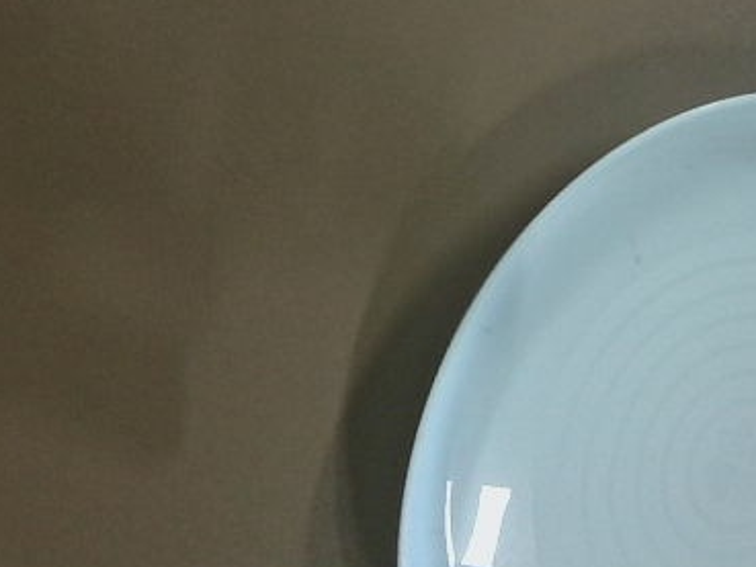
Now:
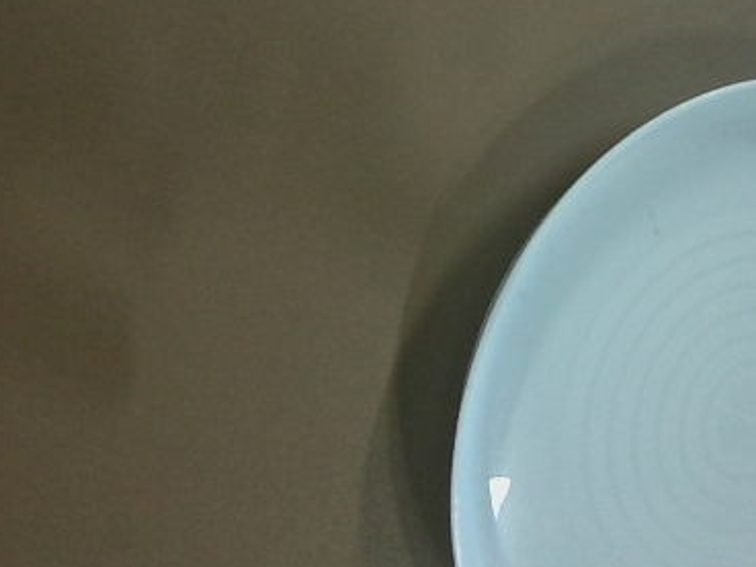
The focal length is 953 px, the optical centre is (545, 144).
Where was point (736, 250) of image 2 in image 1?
[727, 279]
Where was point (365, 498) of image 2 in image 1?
[312, 553]
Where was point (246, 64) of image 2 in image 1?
[178, 77]
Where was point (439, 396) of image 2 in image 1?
[395, 440]
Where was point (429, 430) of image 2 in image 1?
[383, 478]
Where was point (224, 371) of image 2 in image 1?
[152, 415]
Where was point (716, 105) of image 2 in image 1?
[703, 122]
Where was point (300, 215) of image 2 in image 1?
[238, 243]
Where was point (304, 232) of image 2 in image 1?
[243, 261]
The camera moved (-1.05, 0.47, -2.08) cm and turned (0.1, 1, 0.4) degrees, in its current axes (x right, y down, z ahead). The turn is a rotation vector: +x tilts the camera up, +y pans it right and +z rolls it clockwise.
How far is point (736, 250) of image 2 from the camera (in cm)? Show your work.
Same point in image 1: (727, 279)
Lens distortion: small
With the camera's turn undone = (727, 279) rotated by (-0.1, -1, -0.4) degrees = (711, 279)
Shift in y = 279 - 250 = 29 px
Pixels from centre = 279 - 144 = 135 px
Depth = (focal length × move down - pixels from centre × move ahead) / shift = (953 × 0.47 - 135 × (-2.08)) / 29 = (447.91 - (-280.8)) / 29 = 728.71 / 29 = 25.1 cm
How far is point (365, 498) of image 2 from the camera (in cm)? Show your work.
Same point in image 1: (312, 553)
Lens distortion: small
With the camera's turn undone = (312, 553) rotated by (-0.1, -1, -0.4) degrees = (297, 558)
Shift in x = 297 - 365 = -68 px
Pixels from centre = 297 - 545 = -248 px
Depth = (focal length × move right - pixels from centre × move ahead) / shift = (953 × (-1.05) - (-248) × (-2.08)) / (-68) = (-1000.65 - 515.84) / (-68) = -1516.49 / (-68) = 22.3 cm
